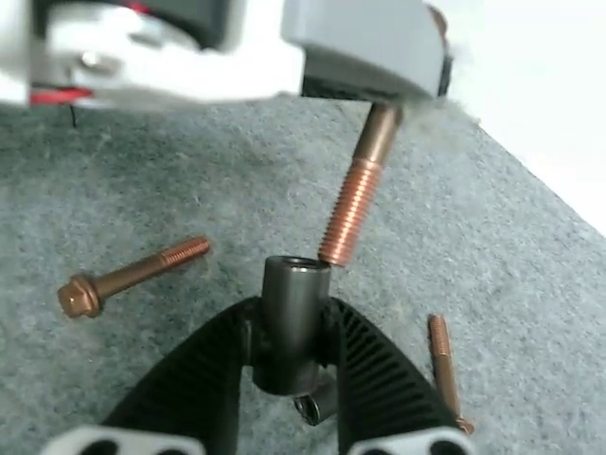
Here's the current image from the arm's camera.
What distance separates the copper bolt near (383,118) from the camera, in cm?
It's about 11.4 cm away.
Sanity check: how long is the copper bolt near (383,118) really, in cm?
Around 4.4 cm long.
